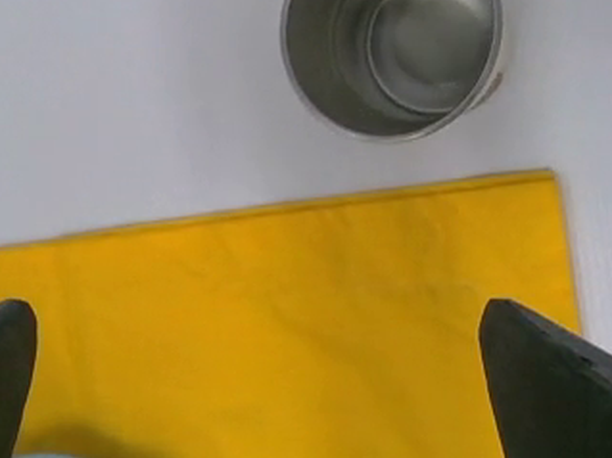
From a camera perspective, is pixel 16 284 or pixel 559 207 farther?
pixel 16 284

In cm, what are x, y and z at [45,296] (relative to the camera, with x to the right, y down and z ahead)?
(-15.4, 3.9, 43.8)

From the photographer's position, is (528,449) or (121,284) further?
(121,284)

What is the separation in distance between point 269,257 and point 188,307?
2.22 inches

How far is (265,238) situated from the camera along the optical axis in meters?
0.378

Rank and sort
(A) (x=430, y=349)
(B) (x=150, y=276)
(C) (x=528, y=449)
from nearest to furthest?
(C) (x=528, y=449), (A) (x=430, y=349), (B) (x=150, y=276)

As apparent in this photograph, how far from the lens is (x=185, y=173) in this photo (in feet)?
1.287

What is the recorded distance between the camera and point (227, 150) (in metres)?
0.381

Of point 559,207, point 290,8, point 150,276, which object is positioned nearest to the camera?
point 290,8

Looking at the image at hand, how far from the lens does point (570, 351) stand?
115 millimetres

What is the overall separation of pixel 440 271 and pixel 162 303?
0.503 feet

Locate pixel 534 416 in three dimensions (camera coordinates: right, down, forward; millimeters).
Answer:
(37, 30, 124)

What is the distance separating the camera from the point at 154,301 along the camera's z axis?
1.342 ft

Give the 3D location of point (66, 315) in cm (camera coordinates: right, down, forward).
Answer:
(-14.0, 5.0, 43.4)

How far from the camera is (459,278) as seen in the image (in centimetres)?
34.5

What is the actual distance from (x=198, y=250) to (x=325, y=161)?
0.085 metres

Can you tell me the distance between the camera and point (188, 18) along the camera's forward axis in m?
0.377

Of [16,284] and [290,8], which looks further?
[16,284]

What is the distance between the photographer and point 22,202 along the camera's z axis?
1.427ft

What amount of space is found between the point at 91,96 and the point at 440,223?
0.662 feet

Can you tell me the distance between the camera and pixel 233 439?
15.89 inches

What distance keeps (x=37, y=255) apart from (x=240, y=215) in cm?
13.7

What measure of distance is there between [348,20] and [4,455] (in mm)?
236
